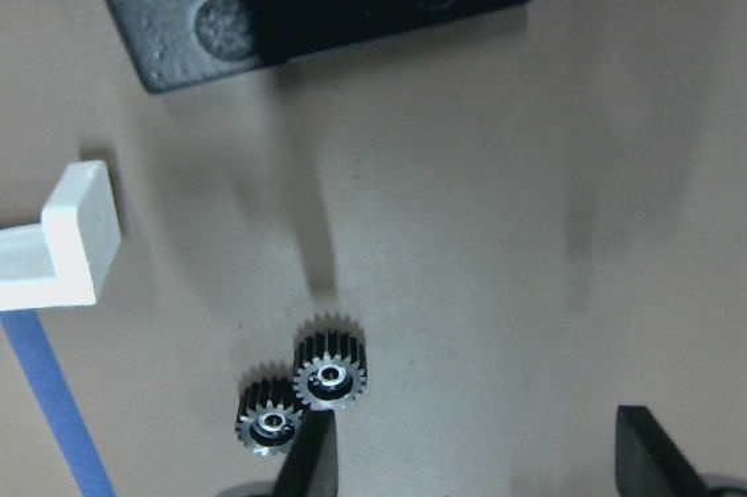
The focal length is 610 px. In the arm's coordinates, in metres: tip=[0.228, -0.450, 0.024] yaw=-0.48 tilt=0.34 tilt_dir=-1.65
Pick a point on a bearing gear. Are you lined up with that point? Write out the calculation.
Bearing gear: pixel (331, 362)
Spot straight below the gripper: (451, 351)
Error right in the image ≈ -0.036 m
Error up in the image ≈ 0.007 m
Image right, in the arm's axes = (cos(yaw), sin(yaw)) = (cos(-0.48), sin(-0.48)) = (0.887, -0.462)
Image up, in the arm's axes = (-sin(yaw), cos(yaw)) = (0.462, 0.887)
Move = error right * image right + error up * image up = -0.036 * (0.887, -0.462) + 0.007 * (0.462, 0.887) = (-0.029, 0.023) m
Goal = tip + move = (0.228, -0.450) + (-0.029, 0.023) = (0.199, -0.427) m
Length of the move = sqrt((-0.029)^2 + 0.023^2) = 0.037 m
Lined up (within 0.02 m)? 0.037 >= 0.02, so no
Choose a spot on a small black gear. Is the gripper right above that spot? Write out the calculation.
Small black gear: pixel (269, 410)
Spot straight below the gripper: (451, 351)
Error right in the image ≈ -0.055 m
Error up in the image ≈ -0.006 m
Image right, in the arm's axes = (cos(yaw), sin(yaw)) = (cos(-0.48), sin(-0.48)) = (0.887, -0.462)
Image up, in the arm's axes = (-sin(yaw), cos(yaw)) = (0.462, 0.887)
Move = error right * image right + error up * image up = -0.055 * (0.887, -0.462) + (-0.006) * (0.462, 0.887) = (-0.052, 0.020) m
Goal = tip + move = (0.228, -0.450) + (-0.052, 0.020) = (0.176, -0.430) m
Length of the move = sqrt((-0.052)^2 + 0.020^2) = 0.056 m
Lined up (within 0.02 m)? 0.056 >= 0.02, so no
